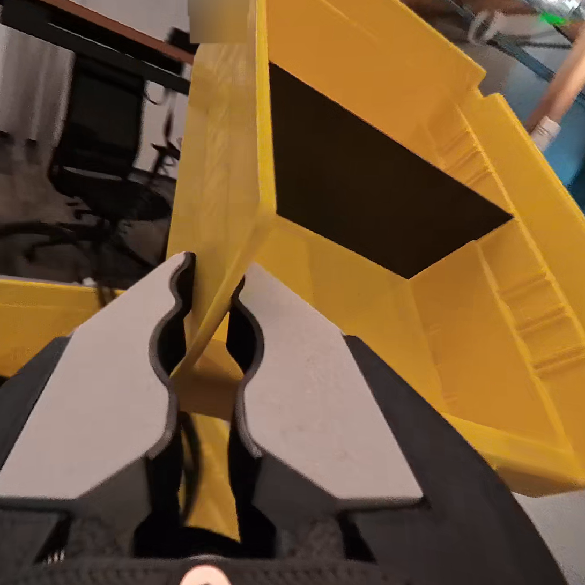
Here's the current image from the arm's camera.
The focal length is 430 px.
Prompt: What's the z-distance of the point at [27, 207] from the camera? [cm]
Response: Somewhere near 254.0 cm.

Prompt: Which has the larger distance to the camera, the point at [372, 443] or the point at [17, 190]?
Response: The point at [17, 190] sits farther back.

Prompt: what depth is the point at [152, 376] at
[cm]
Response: I'd estimate 8.0 cm.

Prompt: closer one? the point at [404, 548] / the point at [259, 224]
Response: The point at [404, 548].

